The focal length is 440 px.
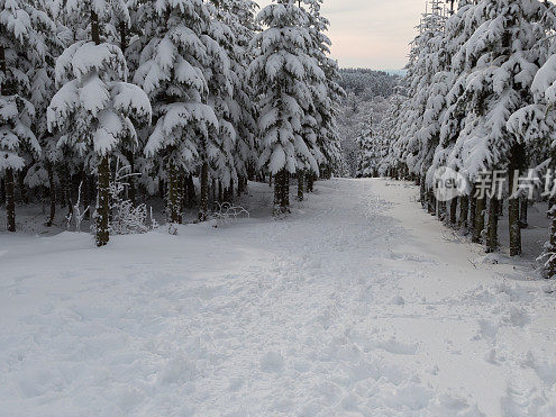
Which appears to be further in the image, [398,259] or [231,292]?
[398,259]

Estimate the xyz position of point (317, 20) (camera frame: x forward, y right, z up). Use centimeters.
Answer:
(3230, 280, 1392)

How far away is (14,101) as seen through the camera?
1842 cm

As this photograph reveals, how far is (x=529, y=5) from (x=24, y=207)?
29904mm

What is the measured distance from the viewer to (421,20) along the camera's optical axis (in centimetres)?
3843

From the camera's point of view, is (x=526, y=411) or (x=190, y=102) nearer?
(x=526, y=411)

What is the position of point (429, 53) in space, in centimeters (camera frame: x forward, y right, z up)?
(2838, 941, 983)

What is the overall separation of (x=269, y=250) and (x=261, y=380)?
8.59 metres

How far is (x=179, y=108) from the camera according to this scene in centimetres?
1681

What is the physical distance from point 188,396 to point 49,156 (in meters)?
19.6

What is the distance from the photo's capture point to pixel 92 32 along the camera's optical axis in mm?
12977

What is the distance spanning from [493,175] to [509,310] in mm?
7591

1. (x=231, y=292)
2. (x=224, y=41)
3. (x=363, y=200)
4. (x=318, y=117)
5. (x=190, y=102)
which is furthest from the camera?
(x=363, y=200)

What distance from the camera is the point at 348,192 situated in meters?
40.6

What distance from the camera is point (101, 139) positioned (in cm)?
1266

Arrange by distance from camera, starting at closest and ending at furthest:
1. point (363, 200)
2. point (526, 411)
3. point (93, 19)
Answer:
point (526, 411) < point (93, 19) < point (363, 200)

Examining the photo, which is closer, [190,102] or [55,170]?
[190,102]

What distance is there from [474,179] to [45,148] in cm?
1980

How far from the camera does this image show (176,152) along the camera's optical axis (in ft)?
57.4

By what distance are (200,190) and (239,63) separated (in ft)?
24.4

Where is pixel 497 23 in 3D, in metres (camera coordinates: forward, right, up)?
(14.39, 6.84, 5.89)

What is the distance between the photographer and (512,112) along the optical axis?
14.7m

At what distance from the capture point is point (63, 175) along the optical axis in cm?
2522
